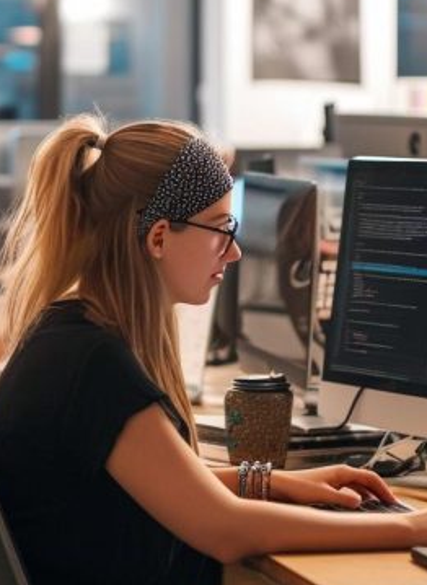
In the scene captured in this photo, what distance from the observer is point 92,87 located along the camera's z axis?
393 inches

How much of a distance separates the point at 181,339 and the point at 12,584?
1547 mm

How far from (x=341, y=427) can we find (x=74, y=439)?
34.9 inches

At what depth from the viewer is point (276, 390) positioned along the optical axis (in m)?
2.74

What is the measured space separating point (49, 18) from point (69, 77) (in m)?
0.36

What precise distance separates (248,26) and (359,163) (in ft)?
21.5

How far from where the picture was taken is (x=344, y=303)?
9.40ft

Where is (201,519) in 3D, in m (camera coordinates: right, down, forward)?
(-0.01, 0.27, 2.22)

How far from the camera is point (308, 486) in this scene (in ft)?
8.30

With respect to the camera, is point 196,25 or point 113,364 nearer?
point 113,364

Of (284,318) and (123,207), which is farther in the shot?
(284,318)

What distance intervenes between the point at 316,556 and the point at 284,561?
2.3 inches

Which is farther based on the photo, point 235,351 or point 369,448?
point 235,351

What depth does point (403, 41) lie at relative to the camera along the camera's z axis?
32.3 ft

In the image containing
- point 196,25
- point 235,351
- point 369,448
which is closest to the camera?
point 369,448

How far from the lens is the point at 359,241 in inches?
113

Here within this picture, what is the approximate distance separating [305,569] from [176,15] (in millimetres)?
8080

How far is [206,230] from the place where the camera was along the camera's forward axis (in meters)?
2.52

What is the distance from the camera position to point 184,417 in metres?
2.39

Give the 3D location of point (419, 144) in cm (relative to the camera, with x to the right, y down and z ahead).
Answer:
(57, -41, 516)

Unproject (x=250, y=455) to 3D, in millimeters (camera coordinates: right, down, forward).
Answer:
(54, 240, 2762)

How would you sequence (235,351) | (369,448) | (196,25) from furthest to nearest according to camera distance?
(196,25) > (235,351) > (369,448)

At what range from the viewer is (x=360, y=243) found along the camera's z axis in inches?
113
